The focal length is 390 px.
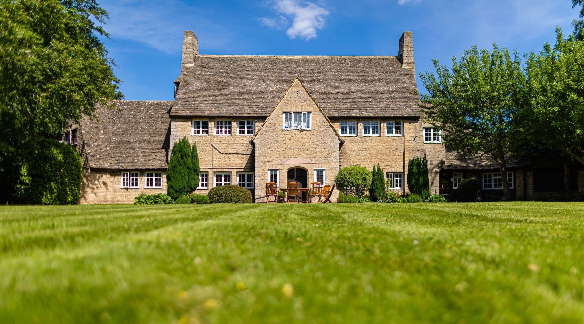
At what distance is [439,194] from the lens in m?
29.5

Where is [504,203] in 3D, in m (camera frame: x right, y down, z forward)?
(10.20, 2.00, 18.64)

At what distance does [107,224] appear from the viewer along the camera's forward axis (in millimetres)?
5562

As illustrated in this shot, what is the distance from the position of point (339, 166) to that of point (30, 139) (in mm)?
19052

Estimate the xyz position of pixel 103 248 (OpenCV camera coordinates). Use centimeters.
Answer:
(-171, 78, 353)

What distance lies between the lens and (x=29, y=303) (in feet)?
7.04

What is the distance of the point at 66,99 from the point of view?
20422 millimetres

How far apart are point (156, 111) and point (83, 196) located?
9025 millimetres

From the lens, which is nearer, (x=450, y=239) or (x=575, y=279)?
(x=575, y=279)

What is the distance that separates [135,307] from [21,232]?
3.79m

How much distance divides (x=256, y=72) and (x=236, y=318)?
31.3 metres

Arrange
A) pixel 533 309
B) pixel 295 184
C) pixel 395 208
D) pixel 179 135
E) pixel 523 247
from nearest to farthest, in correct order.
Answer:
pixel 533 309, pixel 523 247, pixel 395 208, pixel 295 184, pixel 179 135

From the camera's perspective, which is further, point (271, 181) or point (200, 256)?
point (271, 181)

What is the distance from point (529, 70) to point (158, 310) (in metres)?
28.9

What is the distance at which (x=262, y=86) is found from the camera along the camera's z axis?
30719 millimetres

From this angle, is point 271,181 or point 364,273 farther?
point 271,181

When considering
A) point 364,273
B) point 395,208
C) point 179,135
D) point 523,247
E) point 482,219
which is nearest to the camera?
point 364,273

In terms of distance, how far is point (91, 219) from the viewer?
660 cm

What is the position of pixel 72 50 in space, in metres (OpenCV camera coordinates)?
(-11.61, -5.90, 20.53)

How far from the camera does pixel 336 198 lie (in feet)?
85.4

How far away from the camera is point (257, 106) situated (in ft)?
94.9

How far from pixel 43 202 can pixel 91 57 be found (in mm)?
8914

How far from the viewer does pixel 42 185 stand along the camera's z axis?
22844mm
